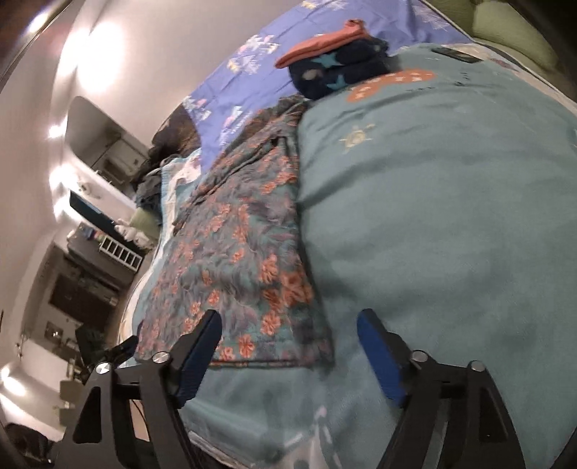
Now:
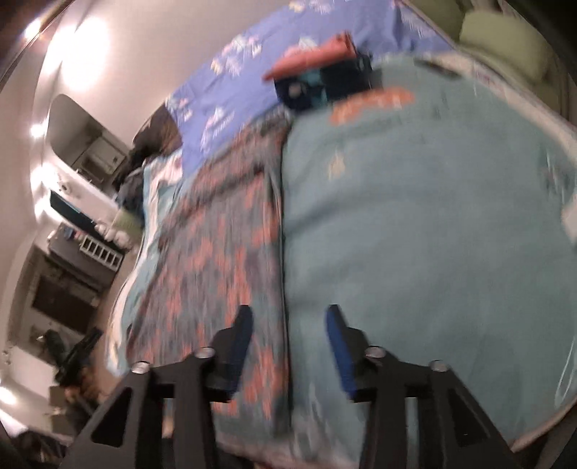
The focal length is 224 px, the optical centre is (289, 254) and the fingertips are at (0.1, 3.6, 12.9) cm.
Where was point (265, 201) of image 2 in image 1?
[281, 170]
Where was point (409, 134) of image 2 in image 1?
[431, 104]
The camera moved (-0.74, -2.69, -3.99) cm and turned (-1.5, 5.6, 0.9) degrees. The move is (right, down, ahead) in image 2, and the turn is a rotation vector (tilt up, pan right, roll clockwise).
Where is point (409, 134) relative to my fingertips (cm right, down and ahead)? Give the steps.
In image 1: (431, 104)
Lens distortion: too large to triangulate
Depth ≈ 20.0 cm
Right of the camera ≈ 13.6 cm
Down from the camera ≈ -13.6 cm
From the fingertips = (right, down, depth) − fingertips = (13.6, -13.6, 20.0) − (0.1, 3.6, 12.9) = (13.5, -17.2, 7.1) cm
Would the fingertips close on that exact spot? no
